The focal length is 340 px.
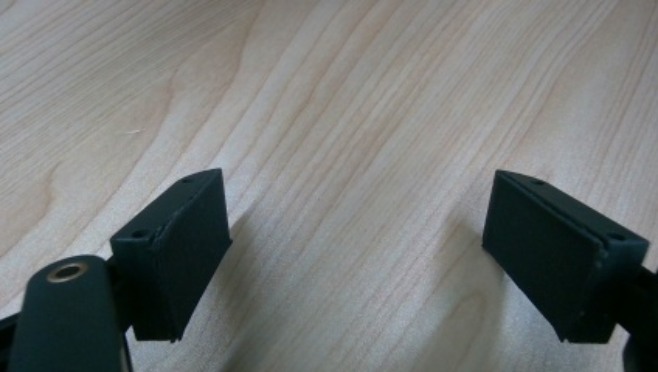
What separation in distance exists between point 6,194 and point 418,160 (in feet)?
0.445

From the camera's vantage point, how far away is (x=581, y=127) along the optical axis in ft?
0.397

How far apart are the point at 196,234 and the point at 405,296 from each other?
5.9cm

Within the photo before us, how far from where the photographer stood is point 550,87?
12.9 cm

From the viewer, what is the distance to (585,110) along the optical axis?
124 mm

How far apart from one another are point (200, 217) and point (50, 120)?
0.298ft

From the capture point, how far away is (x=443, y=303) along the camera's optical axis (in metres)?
0.094

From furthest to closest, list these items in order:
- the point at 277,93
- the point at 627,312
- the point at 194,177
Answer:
1. the point at 277,93
2. the point at 194,177
3. the point at 627,312

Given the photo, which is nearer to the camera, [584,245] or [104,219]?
[584,245]

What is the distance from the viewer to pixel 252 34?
0.141 m

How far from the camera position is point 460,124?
0.121 m

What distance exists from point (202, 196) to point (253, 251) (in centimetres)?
3.0

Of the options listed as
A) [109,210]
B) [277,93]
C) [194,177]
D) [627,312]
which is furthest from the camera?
[277,93]

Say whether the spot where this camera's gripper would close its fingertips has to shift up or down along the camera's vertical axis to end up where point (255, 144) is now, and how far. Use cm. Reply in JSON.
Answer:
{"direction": "up", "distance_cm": 2.2}

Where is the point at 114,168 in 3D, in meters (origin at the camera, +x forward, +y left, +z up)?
(0.113, 0.073, 0.006)

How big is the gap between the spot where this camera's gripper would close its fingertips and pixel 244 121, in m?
0.051

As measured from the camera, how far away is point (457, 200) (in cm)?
10.8

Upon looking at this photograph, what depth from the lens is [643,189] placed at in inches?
4.33

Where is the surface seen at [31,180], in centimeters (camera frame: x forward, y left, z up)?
(11.1, 9.9, 0.2)

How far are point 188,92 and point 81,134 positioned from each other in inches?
1.57

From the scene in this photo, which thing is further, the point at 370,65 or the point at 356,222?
the point at 370,65

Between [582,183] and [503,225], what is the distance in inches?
2.01

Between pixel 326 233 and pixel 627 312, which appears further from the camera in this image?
pixel 326 233

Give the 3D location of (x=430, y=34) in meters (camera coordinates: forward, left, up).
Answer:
(0.142, -0.043, 0.064)

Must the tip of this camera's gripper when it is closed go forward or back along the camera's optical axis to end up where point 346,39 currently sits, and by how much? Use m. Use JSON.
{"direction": "forward", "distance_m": 0.027}

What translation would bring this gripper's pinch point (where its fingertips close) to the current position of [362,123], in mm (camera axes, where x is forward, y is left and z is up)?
(8, -2, 30)

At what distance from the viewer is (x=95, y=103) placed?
126 mm
